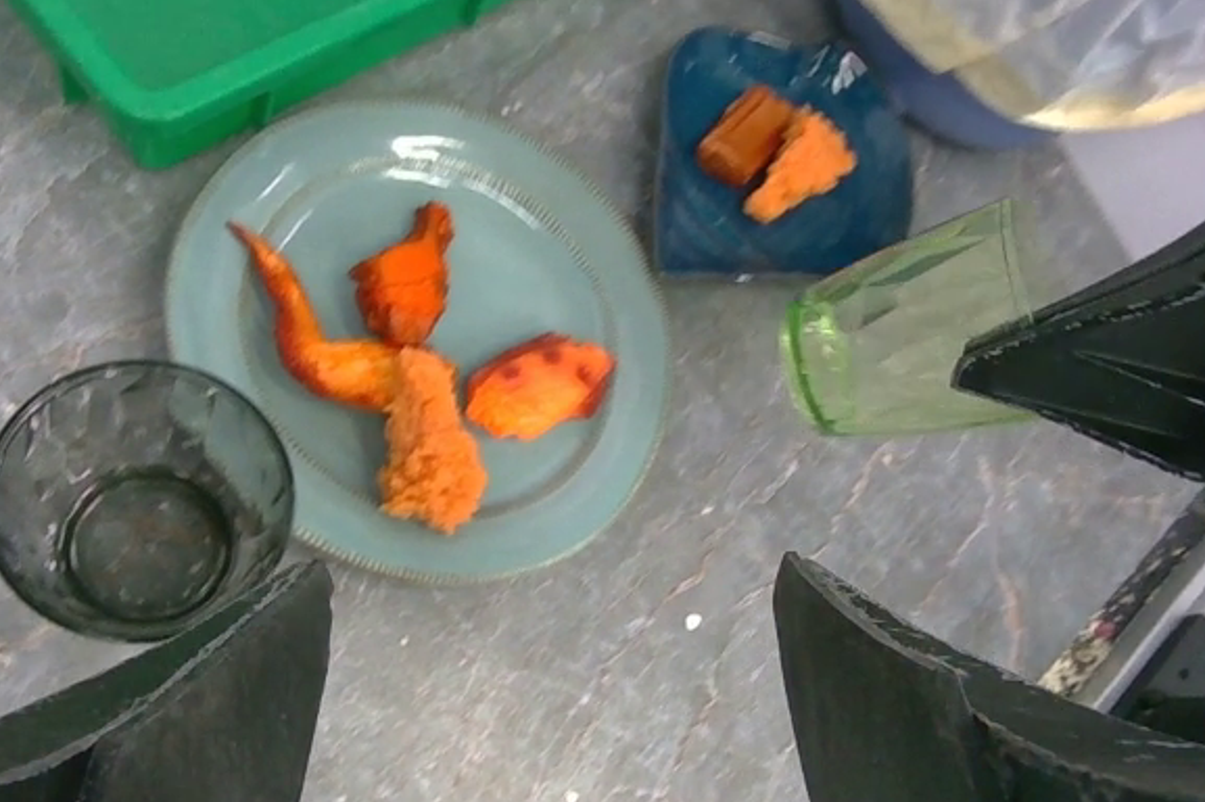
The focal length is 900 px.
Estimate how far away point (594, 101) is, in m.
0.474
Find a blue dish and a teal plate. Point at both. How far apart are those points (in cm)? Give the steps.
Blue dish: at (709, 207), depth ≈ 47.3 cm
Teal plate: at (541, 218), depth ≈ 42.7 cm
Offset in the image plane ≈ 8.9 cm
Depth offset = 47.3 - 42.7 = 4.6 cm
Total distance = √(offset in the image plane² + depth offset²) = √(8.9² + 4.6²) = 10.0 cm
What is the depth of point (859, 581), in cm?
46.5
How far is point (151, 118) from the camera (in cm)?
31.5
